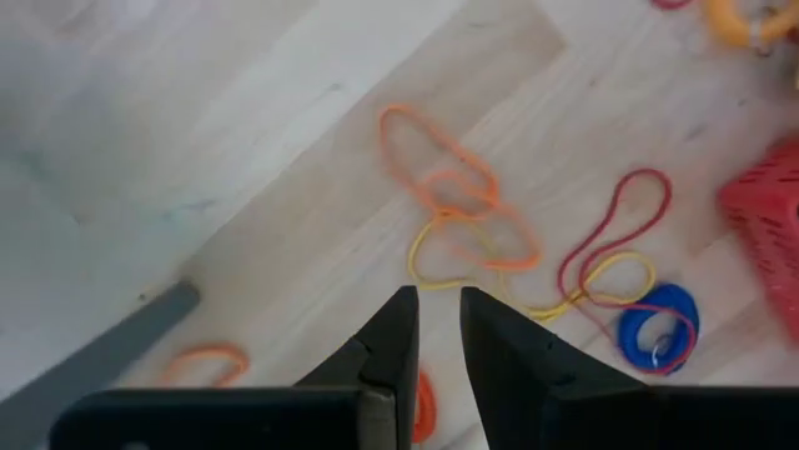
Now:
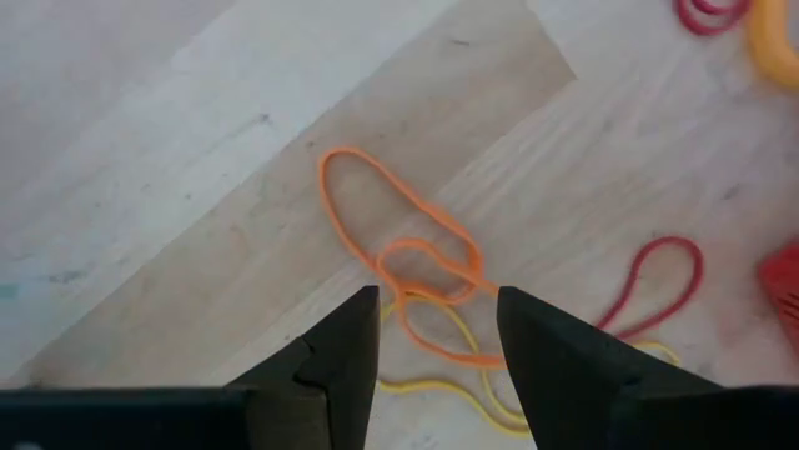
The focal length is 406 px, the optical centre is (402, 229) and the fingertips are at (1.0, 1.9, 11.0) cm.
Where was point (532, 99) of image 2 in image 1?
[533, 64]
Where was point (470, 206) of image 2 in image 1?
[489, 147]
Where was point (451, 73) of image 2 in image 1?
[471, 48]
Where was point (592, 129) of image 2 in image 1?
[582, 85]
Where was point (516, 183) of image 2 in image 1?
[524, 128]
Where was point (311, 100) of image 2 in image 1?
[370, 71]
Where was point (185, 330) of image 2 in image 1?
[284, 244]
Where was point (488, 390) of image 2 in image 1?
[504, 289]
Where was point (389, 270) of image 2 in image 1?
[430, 196]
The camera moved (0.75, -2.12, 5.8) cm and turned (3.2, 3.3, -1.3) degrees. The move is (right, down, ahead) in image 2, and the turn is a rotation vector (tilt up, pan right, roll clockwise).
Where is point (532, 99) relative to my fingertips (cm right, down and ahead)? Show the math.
In image 1: (533, 64)
Lens distortion: small, but the shift is too small to rely on once the turn is undone
Estimated depth ≈ 15.2 cm
Right of the camera = (x - centre x) × depth / focal length = (532 - 402) × 15.2 / 406 = 4.9 cm
Down from the camera = (y - centre y) × depth / focal length = (99 - 229) × 15.2 / 406 = -4.9 cm
From the fingertips = (right, down, depth) - fingertips = (4.9, -4.9, 15.2) - (1.0, 1.9, 11.0) = (3.9, -6.8, 4.2) cm
Between the fingers? no
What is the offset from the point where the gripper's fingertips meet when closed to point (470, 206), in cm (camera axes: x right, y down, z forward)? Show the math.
In image 1: (489, 147)
Lens distortion: small
Without the rotation = (489, 147) rotated by (-3.2, -3.3, 1.3) degrees = (466, 173)
Shift in y = 173 - 206 = -33 px
Pixels from centre = 173 - 229 = -56 px
Depth = (focal length × move down - pixels from centre × move ahead) / shift = (406 × (-2.12) - (-56) × 5.8) / (-33) = (-860.72 - (-324.8)) / (-33) = -535.92 / (-33) = 16.2 cm
Right of the camera = (x - centre x) × depth / focal length = (470 - 402) × 16.2 / 406 = 2.7 cm
Down from the camera = (y - centre y) × depth / focal length = (206 - 229) × 16.2 / 406 = -0.9 cm
From the fingertips = (right, down, depth) - fingertips = (2.7, -0.9, 16.2) - (1.0, 1.9, 11.0) = (1.7, -2.8, 5.2) cm
Between the fingers? no
